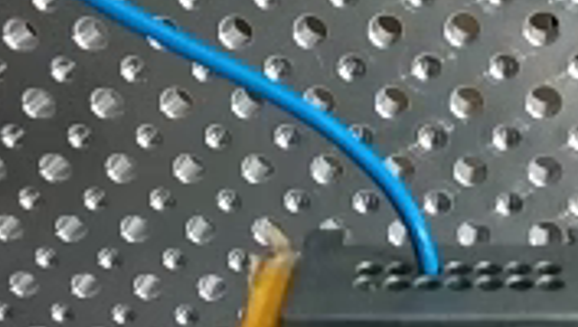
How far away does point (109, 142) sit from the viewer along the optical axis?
0.29 m

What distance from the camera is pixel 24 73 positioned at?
0.940ft

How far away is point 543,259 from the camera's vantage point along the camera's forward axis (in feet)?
0.39

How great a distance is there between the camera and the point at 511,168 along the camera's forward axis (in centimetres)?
25.9

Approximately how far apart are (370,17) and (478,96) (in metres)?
0.04

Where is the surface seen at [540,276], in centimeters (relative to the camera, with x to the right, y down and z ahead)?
(3.0, 1.4, 11.5)

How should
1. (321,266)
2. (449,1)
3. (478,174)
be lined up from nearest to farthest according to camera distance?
1. (321,266)
2. (449,1)
3. (478,174)

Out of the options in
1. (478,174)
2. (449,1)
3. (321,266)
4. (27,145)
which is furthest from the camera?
(27,145)

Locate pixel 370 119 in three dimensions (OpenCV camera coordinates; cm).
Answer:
(2.2, -1.2, 26.4)

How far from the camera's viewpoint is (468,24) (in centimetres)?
24.9

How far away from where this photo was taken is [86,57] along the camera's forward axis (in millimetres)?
279

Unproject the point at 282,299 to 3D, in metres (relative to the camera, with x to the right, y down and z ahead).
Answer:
(-0.001, 0.017, 0.124)

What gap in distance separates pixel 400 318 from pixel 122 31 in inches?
7.03

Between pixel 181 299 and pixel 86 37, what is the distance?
0.276 ft

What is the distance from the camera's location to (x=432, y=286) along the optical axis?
11.7cm

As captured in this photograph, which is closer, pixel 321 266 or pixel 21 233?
pixel 321 266

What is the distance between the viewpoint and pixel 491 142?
25.7 centimetres

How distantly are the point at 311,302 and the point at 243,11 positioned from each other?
15.5cm

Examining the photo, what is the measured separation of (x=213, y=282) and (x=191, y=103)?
58 mm

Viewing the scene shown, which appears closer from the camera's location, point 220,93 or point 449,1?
point 449,1

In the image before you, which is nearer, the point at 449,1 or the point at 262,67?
the point at 449,1

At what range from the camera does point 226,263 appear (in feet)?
0.98

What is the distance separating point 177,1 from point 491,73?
84 millimetres
